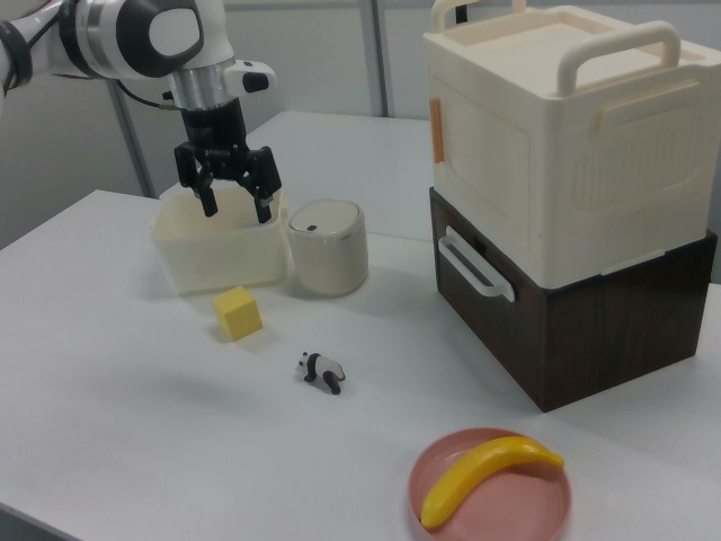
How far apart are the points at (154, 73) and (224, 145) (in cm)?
14.2
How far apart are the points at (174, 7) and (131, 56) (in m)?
0.071
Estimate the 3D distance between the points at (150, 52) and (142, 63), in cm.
1.5
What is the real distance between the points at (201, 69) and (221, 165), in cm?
13.0
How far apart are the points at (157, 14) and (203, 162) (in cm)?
22.7
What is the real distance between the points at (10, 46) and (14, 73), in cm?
2.7
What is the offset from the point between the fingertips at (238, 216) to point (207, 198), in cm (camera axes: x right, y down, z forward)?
-4.3, -2.6, 0.4
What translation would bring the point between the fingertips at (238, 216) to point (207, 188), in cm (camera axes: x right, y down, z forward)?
-4.3, -4.0, 0.3
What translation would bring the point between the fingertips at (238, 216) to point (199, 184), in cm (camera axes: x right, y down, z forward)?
-4.9, -4.3, -1.7
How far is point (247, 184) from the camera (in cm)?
89.2
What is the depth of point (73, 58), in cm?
75.1
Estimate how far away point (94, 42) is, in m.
0.720
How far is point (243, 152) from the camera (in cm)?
88.3
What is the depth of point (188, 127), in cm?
85.8
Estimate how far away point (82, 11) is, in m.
0.723
